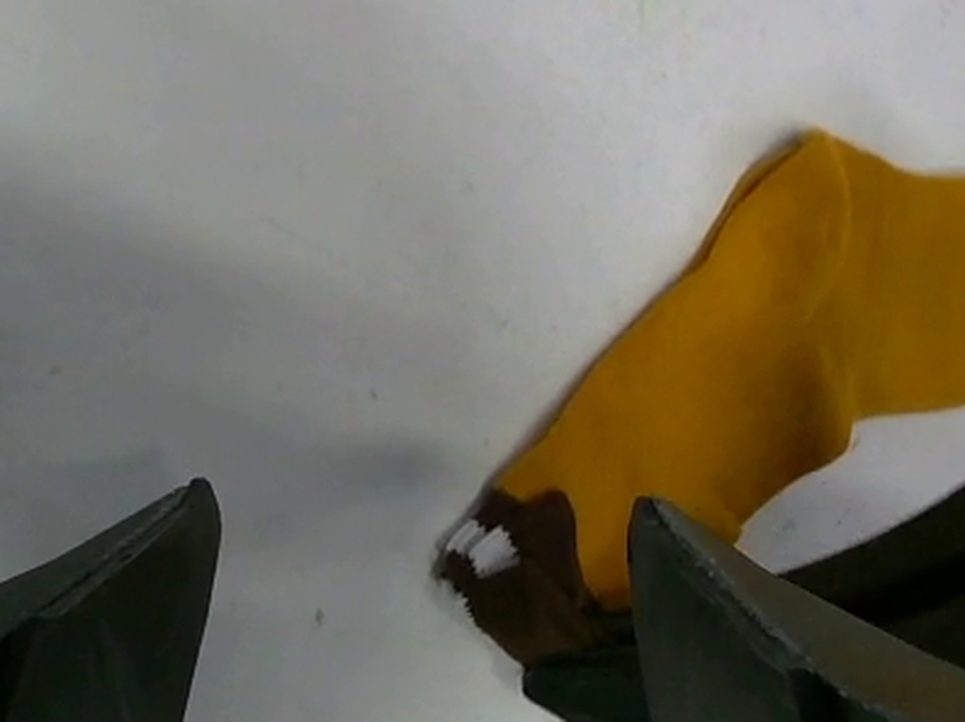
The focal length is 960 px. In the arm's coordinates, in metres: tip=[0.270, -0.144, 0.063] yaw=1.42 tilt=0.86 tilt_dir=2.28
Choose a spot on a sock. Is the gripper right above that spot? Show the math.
Sock: at (854, 290)
Spot straight below the gripper: (265, 428)
Offset right in the image ~ 0.188 m
Offset up in the image ~ 0.014 m
Image right, in the arm's axes = (cos(yaw), sin(yaw)) = (cos(1.42), sin(1.42)) = (0.150, 0.989)
Image up, in the arm's axes = (-sin(yaw), cos(yaw)) = (-0.989, 0.150)
Move = offset right * image right + offset up * image up = 0.188 * (0.150, 0.989) + 0.014 * (-0.989, 0.150) = (0.014, 0.188) m
Goal = tip + move = (0.270, -0.144) + (0.014, 0.188) = (0.284, 0.044) m
Length of the move = sqrt(0.014**2 + 0.188**2) = 0.189 m
Lined up (within 0.02 m)? 0.189 >= 0.02, so no
